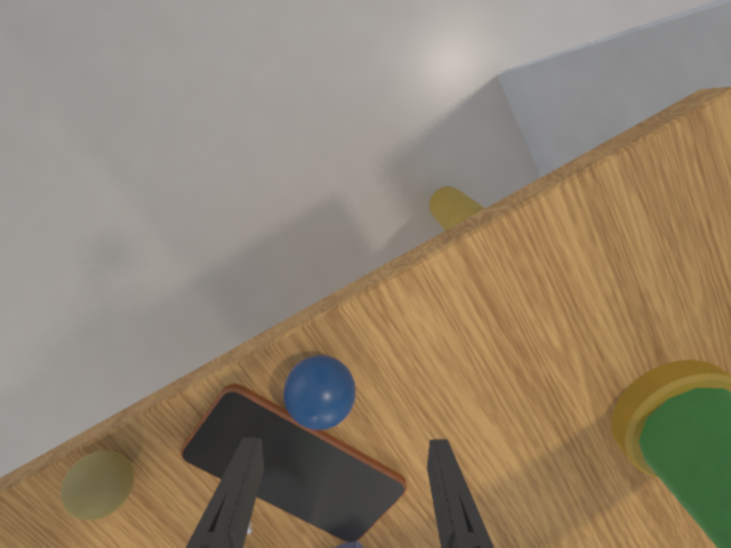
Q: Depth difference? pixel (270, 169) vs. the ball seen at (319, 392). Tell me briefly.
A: Estimated 78.4 centimetres.
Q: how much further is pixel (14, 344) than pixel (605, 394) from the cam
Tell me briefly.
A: It's 87.5 centimetres deeper.
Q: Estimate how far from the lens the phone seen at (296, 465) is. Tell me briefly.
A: Somewhere near 30.7 centimetres.
